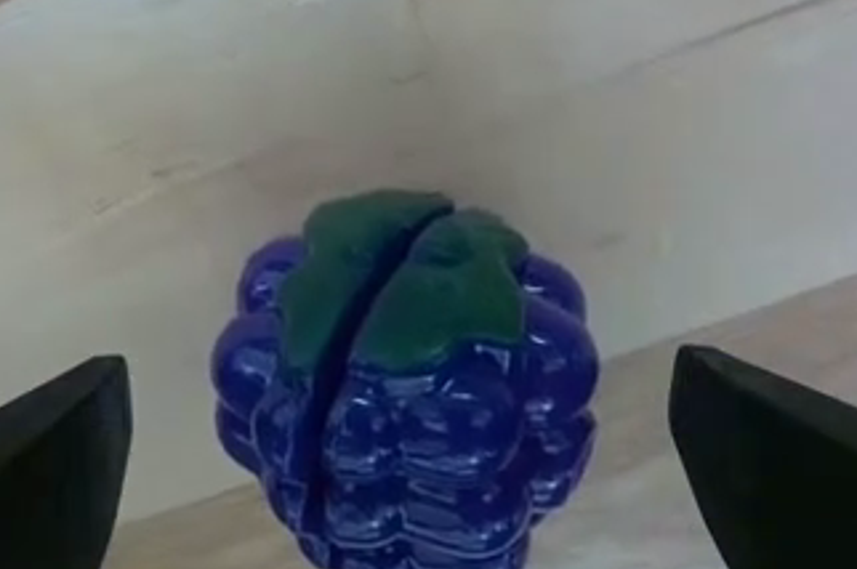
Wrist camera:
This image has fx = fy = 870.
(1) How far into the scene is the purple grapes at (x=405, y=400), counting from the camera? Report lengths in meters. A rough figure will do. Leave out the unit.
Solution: 0.10
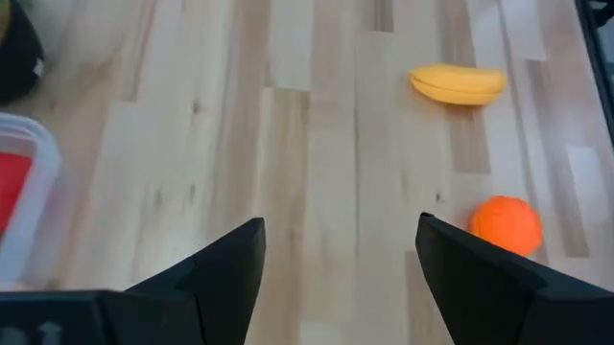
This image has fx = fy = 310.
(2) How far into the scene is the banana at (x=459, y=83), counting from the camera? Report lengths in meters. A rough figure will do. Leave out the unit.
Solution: 0.29
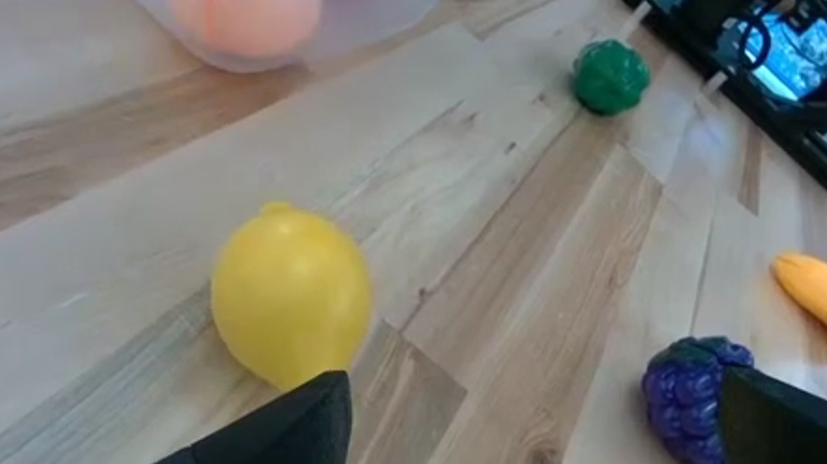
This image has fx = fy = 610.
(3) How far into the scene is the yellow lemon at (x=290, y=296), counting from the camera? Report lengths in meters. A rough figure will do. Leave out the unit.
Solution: 0.15
